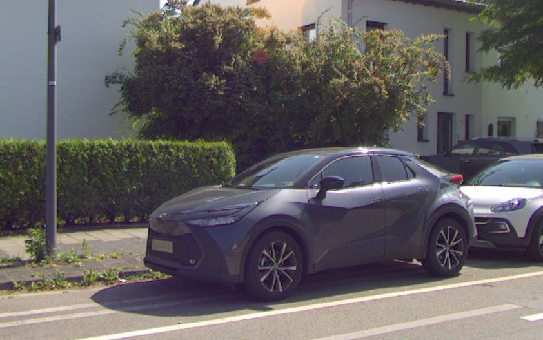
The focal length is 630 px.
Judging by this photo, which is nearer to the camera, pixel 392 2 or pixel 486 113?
pixel 392 2

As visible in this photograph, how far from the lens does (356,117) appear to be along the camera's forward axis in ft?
49.9

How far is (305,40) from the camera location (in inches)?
610

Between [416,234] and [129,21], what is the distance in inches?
423

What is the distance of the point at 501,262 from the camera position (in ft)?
26.4

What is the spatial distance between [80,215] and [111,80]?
7.59 m

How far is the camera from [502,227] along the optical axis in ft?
30.7

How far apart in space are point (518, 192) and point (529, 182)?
303 mm

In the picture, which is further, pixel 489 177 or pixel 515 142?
pixel 515 142

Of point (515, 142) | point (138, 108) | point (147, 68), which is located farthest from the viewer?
point (515, 142)

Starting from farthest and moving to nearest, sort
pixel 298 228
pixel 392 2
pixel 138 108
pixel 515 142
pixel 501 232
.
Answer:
pixel 392 2, pixel 515 142, pixel 138 108, pixel 501 232, pixel 298 228

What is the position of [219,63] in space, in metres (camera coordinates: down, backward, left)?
(-2.33, -14.25, 1.20)

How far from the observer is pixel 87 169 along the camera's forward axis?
10613 mm

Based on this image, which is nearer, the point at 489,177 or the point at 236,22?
the point at 489,177

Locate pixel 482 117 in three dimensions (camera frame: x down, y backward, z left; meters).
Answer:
(-2.00, -26.11, -8.19)

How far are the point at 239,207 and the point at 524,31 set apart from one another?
16690 mm

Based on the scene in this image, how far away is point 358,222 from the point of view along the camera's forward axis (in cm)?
733

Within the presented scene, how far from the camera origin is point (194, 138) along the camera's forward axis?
38.9 feet

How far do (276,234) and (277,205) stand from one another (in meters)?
0.35

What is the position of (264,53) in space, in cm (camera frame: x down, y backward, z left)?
(-269, -1521, 19)

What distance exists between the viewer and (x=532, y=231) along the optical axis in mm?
9437

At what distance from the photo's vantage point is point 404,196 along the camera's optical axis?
307 inches

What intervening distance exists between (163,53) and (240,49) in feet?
5.77
